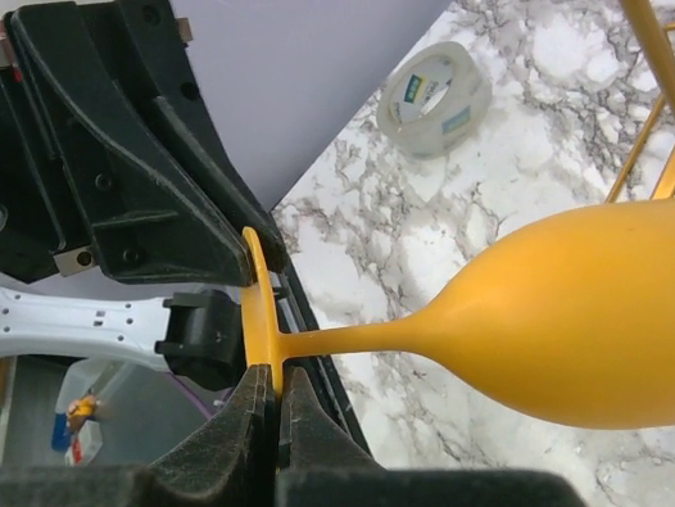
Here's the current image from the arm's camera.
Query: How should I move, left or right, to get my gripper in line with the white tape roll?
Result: right
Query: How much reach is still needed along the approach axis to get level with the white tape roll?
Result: about 37.4 cm
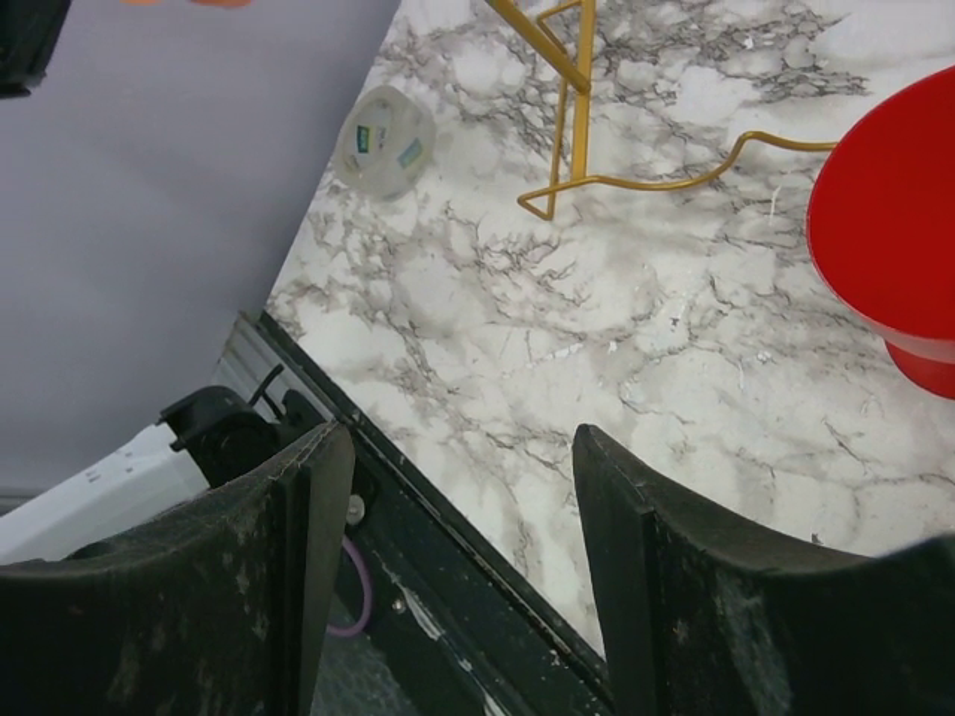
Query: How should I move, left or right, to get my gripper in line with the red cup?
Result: right
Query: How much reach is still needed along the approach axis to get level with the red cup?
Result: about 8.5 cm
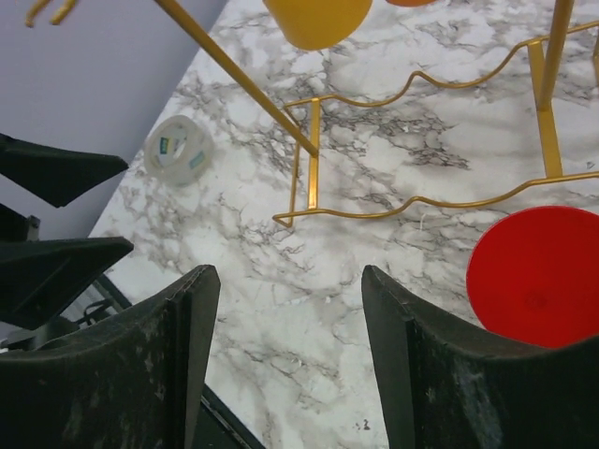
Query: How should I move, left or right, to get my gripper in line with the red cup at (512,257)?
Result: right
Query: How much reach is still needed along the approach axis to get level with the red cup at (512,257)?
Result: about 5.5 cm
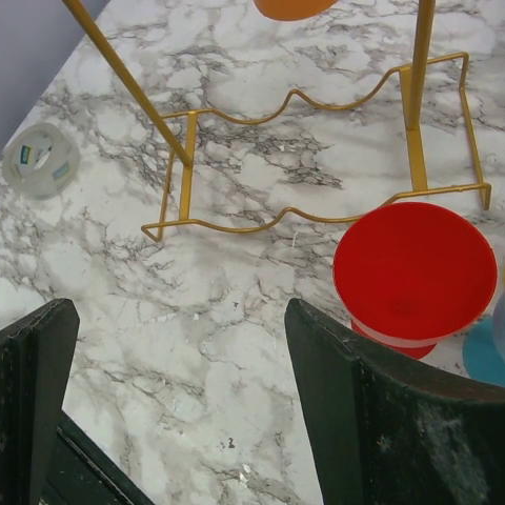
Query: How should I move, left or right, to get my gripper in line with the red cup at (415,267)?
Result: right
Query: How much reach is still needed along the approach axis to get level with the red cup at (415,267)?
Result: about 9.3 cm
